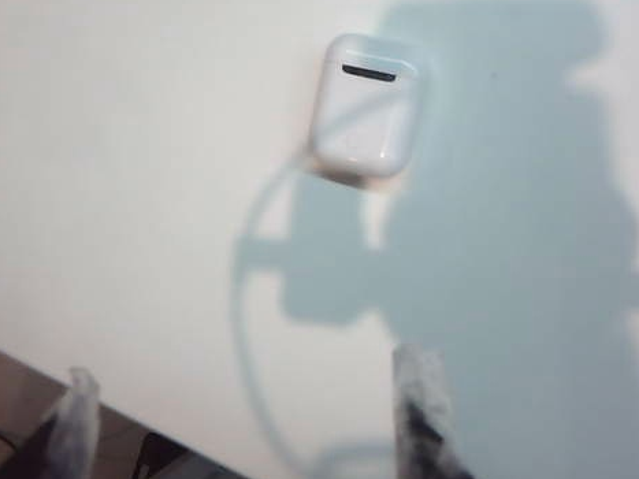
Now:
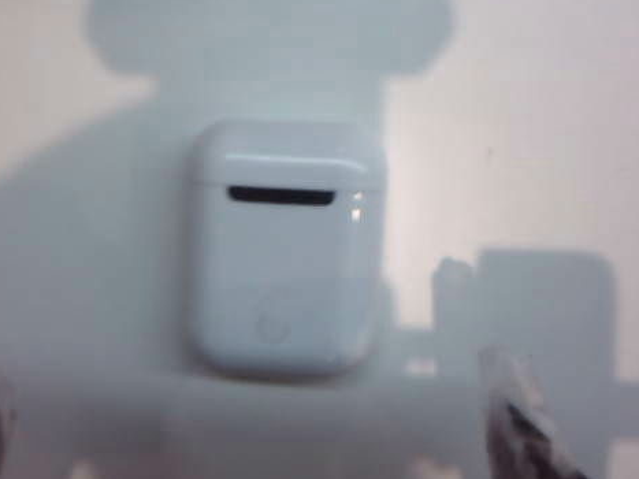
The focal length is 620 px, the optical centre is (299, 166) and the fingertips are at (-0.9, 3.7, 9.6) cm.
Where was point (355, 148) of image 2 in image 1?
[413, 57]
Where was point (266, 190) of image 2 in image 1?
[361, 69]
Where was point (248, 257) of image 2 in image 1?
[346, 103]
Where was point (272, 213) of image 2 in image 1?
[362, 82]
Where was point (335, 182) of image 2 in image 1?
[398, 71]
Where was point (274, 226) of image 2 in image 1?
[362, 89]
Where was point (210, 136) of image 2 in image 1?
[339, 39]
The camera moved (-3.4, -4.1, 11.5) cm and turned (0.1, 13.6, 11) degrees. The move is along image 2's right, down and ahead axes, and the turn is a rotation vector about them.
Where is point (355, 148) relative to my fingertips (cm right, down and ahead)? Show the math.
Same point in image 1: (413, 57)
Lens distortion: small
Corrected for the turn = (413, 57) rotated by (-0.1, -13.6, -11) degrees = (243, 54)
Shift in x = 243 - 355 = -112 px
Pixels from centre = 243 - 299 = -56 px
Depth = (focal length * move right - pixels from centre * move ahead) / shift = (620 * (-3.4) - (-56) * 11.5) / (-112) = (-2108 - (-644)) / (-112) = -1464 / (-112) = 13.1 cm
Right of the camera = (x - centre x) * depth / focal length = (355 - 299) * 13.1 / 620 = 1.2 cm
Down from the camera = (y - centre y) * depth / focal length = (148 - 166) * 13.1 / 620 = -0.4 cm
From the fingertips = (right, down, depth) - fingertips = (1.2, -0.4, 13.1) - (-0.9, 3.7, 9.6) = (2.1, -4.1, 3.5) cm
Between the fingers? no
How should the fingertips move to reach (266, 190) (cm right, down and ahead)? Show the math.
Same point in image 1: (361, 69)
Lens distortion: small
Corrected for the turn = (361, 69) rotated by (-0.1, -13.6, -11) degrees = (194, 73)
Shift in y = 73 - 190 = -117 px
Pixels from centre = 73 - 166 = -93 px
Depth = (focal length * move down - pixels from centre * move ahead) / shift = (620 * (-4.1) - (-93) * 11.5) / (-117) = (-2542 - (-1069.5)) / (-117) = -1472.5 / (-117) = 12.6 cm
Right of the camera = (x - centre x) * depth / focal length = (266 - 299) * 12.6 / 620 = -0.7 cm
Down from the camera = (y - centre y) * depth / focal length = (190 - 166) * 12.6 / 620 = 0.5 cm
From the fingertips = (right, down, depth) - fingertips = (-0.7, 0.5, 12.6) - (-0.9, 3.7, 9.6) = (0.2, -3.2, 3.0) cm
Between the fingers? no
